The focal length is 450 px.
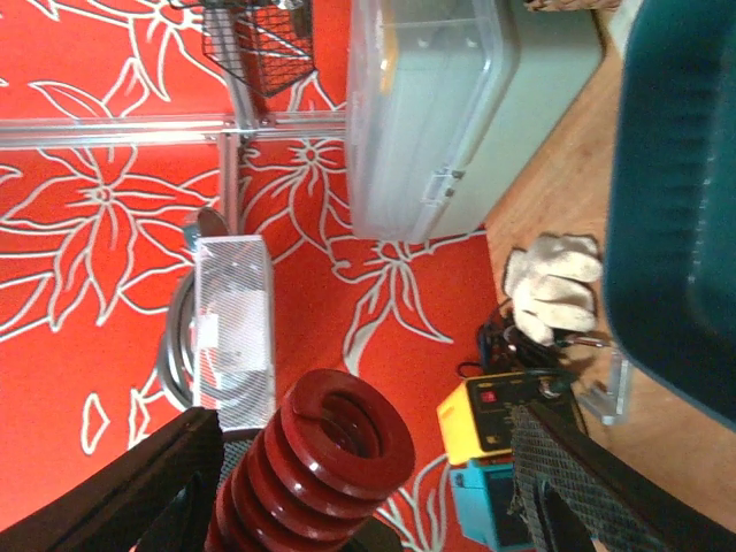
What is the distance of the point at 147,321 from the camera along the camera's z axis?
70.7 centimetres

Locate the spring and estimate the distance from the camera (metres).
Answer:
(328, 455), 0.074 metres

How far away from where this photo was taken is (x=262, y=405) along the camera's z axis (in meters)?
0.558

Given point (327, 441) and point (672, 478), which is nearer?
point (327, 441)

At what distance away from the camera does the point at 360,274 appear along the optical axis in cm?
75.7

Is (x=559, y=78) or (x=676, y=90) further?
(x=559, y=78)

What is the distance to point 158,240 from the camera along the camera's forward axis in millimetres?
745

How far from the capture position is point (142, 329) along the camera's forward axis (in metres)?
0.703

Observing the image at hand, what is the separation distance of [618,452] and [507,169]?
0.337 metres

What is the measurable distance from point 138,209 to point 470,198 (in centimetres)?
55.1

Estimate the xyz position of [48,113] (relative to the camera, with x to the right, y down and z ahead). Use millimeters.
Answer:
(-530, -270, 742)

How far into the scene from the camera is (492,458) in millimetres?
482

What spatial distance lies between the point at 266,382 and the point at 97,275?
37.3 centimetres

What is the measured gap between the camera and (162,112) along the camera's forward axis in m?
0.763

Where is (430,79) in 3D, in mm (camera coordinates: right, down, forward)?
(61, -179, 410)

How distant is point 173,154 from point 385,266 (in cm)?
42.8

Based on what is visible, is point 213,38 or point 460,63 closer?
point 460,63

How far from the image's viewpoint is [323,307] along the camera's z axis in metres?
0.735
